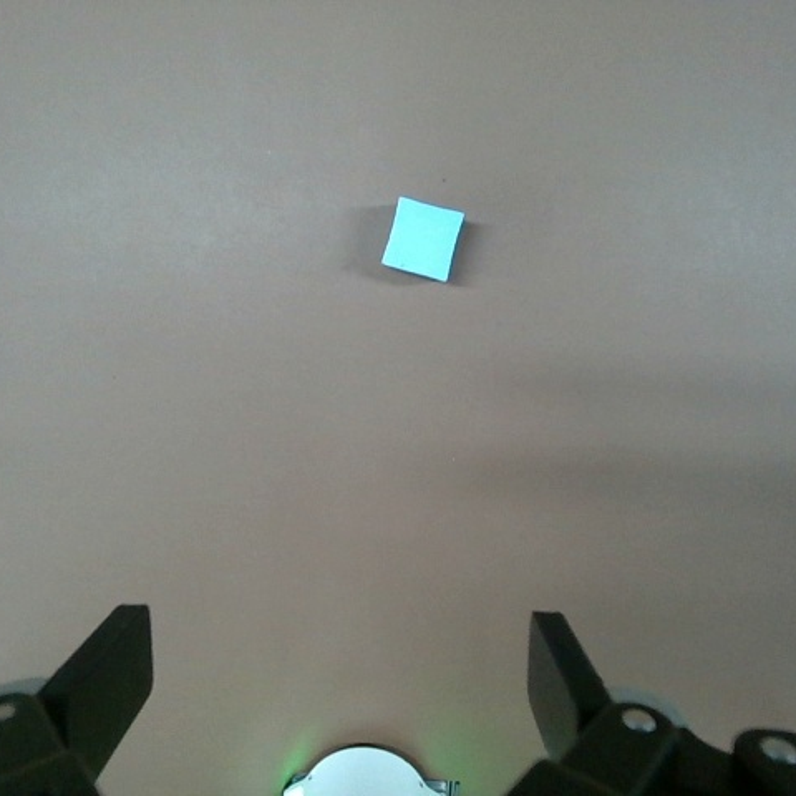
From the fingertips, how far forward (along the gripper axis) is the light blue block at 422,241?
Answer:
410 millimeters more.
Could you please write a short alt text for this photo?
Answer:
A light blue block sits alone on a plain brownish surface in front of a dark two-fingered gripper.
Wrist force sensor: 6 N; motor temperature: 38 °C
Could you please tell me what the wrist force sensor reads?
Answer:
The wrist force sensor reads 6 N.
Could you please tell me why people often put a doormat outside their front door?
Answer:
People use a doormat so that visitors can wipe dirt and water off their shoes before coming in.
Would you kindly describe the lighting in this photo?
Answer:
Fairly dim, with soft shadows
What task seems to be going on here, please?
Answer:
Possibly picking up a block
